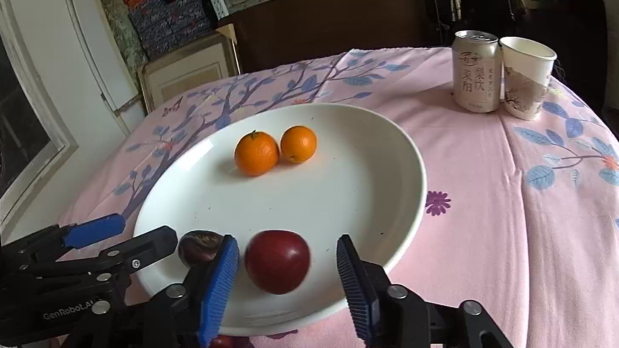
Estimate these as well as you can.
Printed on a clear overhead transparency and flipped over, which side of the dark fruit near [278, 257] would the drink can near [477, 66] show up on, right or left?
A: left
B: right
A
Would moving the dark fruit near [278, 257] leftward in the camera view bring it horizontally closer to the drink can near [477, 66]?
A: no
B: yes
A
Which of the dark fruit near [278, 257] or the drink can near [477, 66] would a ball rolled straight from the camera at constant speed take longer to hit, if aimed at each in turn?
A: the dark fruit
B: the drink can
B
